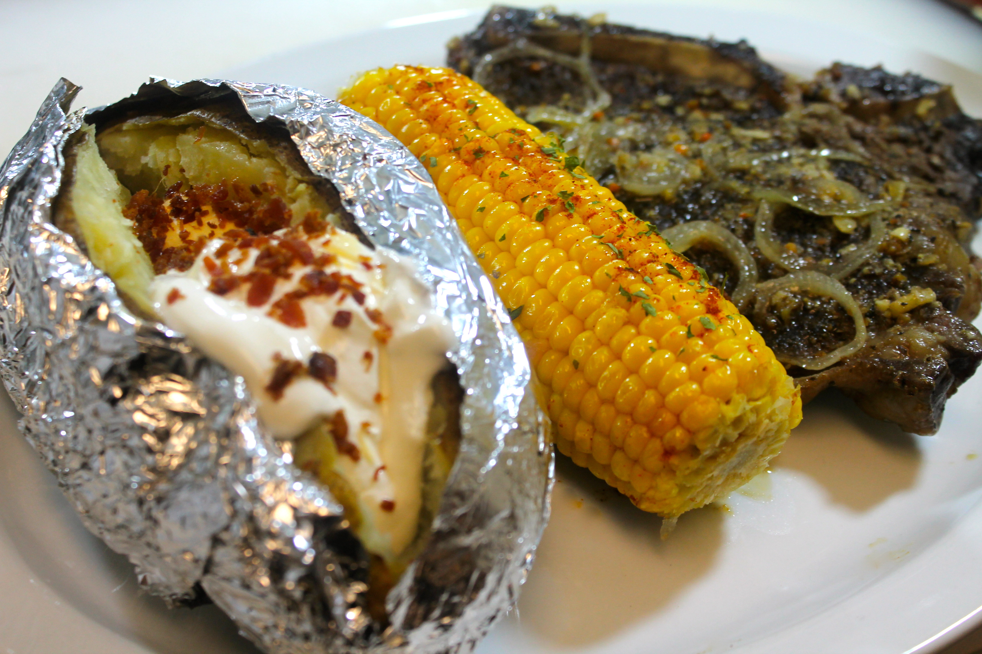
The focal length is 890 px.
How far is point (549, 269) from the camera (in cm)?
23.7
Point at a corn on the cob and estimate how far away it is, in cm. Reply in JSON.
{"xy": [596, 301], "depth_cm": 22.8}
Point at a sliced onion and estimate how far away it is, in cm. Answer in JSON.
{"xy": [791, 153], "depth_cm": 31.8}
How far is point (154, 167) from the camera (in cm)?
23.6
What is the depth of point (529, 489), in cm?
19.2
